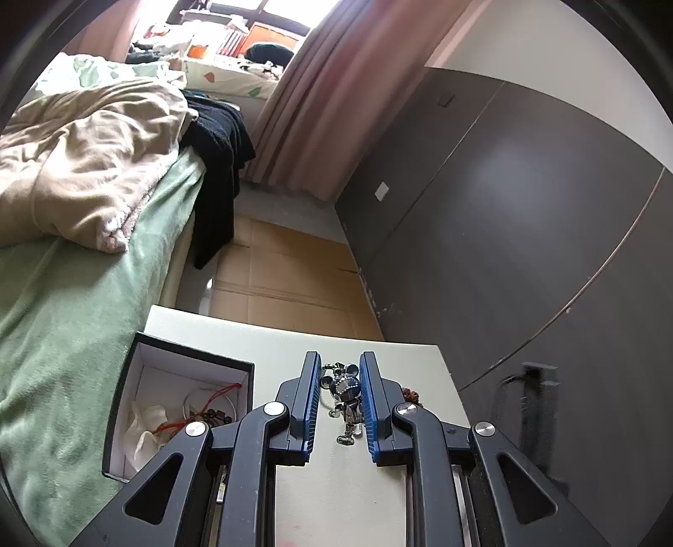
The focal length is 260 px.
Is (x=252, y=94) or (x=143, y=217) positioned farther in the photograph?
(x=252, y=94)

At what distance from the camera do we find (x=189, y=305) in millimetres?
734

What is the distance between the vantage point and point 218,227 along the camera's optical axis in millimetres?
840

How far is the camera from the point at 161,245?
308 mm

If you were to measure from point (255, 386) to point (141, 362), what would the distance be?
4.59 inches

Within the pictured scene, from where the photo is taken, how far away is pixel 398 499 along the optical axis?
0.212 meters

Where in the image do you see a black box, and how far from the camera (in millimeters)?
(181, 399), 185 millimeters

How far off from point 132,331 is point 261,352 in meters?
0.149

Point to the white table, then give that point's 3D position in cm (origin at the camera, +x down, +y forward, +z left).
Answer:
[336,496], at (19.6, 19.3, 0.2)

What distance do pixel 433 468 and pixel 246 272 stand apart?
0.981 meters

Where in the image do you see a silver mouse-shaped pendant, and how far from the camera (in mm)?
[348, 396], 112 mm

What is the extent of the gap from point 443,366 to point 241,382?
1.072ft

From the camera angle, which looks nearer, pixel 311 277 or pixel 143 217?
pixel 143 217

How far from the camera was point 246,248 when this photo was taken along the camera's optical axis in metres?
1.036

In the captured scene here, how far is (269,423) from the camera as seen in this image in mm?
71

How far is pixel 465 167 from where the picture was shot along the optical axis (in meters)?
0.817

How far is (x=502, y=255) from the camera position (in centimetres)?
66.5

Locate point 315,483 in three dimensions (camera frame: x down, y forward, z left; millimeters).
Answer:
(179, 195, 22)

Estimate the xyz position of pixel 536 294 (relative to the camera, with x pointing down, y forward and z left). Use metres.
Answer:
(0.005, 0.550, -0.536)

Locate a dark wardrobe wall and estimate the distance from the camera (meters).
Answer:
(525, 232), 0.599 meters

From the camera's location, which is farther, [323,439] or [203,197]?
[203,197]
